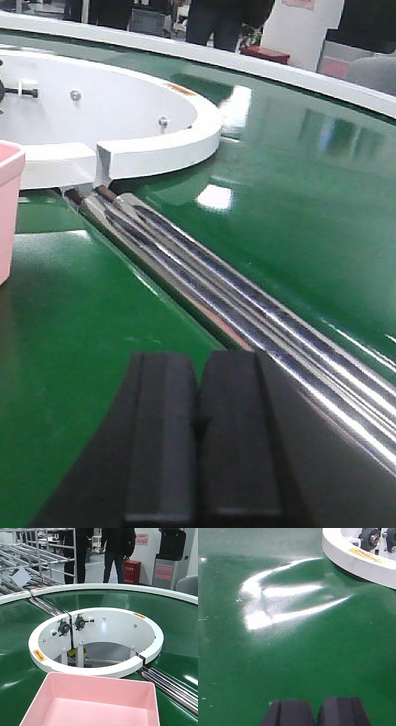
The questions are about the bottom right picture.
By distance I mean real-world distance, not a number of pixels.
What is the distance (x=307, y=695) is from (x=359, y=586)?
0.284 meters

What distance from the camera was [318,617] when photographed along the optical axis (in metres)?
0.477

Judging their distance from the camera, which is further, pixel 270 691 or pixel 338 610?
pixel 338 610

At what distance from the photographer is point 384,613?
1.591 feet

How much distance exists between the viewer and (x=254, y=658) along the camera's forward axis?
0.390 metres

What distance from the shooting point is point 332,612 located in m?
0.489

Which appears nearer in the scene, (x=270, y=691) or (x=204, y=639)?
(x=270, y=691)

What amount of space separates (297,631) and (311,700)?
132 millimetres

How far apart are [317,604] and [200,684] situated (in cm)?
22.7

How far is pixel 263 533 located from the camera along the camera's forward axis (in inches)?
33.76

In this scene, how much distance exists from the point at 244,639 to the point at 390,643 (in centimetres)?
18.1

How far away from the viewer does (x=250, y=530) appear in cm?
88.2

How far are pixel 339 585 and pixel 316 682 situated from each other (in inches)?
10.30

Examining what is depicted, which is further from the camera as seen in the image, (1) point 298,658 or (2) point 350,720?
(1) point 298,658

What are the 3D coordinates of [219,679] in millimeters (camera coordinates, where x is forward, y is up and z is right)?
(357, -55, -79)

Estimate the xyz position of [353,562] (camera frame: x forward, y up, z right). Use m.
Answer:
(0.594, 0.113, 0.099)

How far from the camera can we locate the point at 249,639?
426 mm

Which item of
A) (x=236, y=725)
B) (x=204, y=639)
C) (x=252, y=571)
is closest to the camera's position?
(x=236, y=725)

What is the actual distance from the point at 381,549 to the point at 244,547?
0.432m

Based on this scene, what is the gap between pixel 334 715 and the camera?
103 mm

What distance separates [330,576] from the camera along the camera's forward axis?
610 millimetres

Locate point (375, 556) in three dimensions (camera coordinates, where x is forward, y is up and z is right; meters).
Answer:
(0.586, 0.121, 0.136)

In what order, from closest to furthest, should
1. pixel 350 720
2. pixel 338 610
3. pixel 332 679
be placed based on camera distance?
pixel 350 720, pixel 332 679, pixel 338 610
